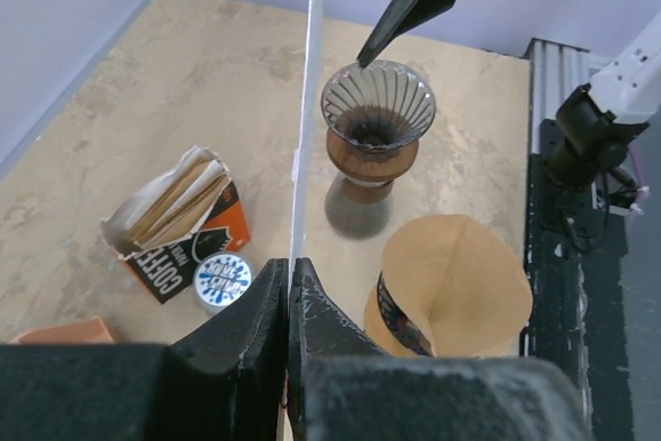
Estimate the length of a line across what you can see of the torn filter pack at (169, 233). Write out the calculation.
Real size ~ 12.9 cm
Endpoints: (129, 266), (233, 184)
Size in pixels = sqrt((233 - 129)**2 + (266 - 184)**2) = 132 px
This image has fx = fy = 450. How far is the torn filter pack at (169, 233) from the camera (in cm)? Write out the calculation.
Distance = focal length * real size / size in pixels = 450 * 12.9 / 132 = 44.0 cm
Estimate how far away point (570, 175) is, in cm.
59.6
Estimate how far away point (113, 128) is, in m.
0.67
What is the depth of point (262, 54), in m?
0.76
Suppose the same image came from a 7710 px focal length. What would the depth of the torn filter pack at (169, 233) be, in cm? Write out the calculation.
Distance = focal length * real size / size in pixels = 7710 * 12.9 / 132 = 753.5 cm
